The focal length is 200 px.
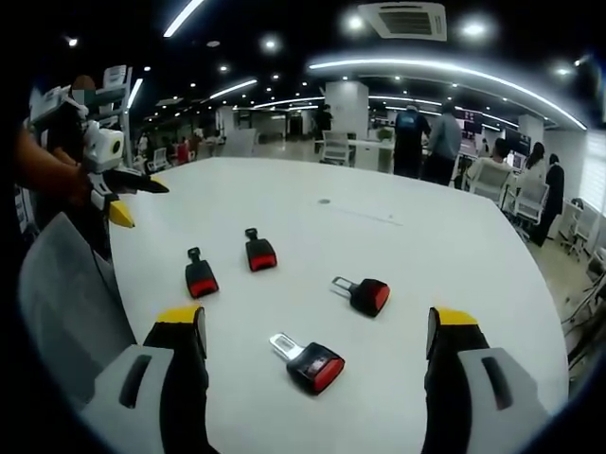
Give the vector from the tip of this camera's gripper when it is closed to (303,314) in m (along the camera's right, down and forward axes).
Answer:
(-0.011, 0.071, 0.148)

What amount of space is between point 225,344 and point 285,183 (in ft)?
2.56

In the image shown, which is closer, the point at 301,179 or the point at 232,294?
the point at 232,294

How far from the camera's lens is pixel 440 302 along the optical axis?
27.5cm

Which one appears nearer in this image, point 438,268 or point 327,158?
point 438,268

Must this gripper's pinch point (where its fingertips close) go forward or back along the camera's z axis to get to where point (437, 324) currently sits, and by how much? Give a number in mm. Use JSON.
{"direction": "back", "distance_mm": 50}

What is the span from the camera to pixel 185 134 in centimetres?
485.4

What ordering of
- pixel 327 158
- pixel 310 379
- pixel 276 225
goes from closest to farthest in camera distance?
pixel 310 379
pixel 276 225
pixel 327 158

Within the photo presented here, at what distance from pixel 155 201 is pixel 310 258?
32.24 inches

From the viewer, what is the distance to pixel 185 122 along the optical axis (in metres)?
4.72

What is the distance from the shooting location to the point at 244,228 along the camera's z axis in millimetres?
516

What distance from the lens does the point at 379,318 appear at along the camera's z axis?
26.2 centimetres

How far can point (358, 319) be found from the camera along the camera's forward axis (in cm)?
26.3

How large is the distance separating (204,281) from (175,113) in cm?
662.9

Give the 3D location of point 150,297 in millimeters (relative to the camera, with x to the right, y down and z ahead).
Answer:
(-291, 135, 264)

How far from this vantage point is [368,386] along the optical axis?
0.17m

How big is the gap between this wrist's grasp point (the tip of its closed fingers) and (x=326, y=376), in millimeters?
110

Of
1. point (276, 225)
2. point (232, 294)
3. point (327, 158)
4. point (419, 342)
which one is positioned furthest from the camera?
point (327, 158)

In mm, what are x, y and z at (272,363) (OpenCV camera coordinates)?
(-44, 170, 198)

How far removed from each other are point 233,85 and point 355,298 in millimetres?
6118

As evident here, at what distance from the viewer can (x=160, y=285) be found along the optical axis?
29.7 centimetres

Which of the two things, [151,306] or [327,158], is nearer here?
[151,306]

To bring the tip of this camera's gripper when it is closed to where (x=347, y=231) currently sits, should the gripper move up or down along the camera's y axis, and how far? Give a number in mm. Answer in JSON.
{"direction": "up", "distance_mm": 44}

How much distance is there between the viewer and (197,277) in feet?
0.95

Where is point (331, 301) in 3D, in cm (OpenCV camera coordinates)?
(3.7, 12.2, 29.8)

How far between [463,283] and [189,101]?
269.76 inches

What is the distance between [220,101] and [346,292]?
22.016ft
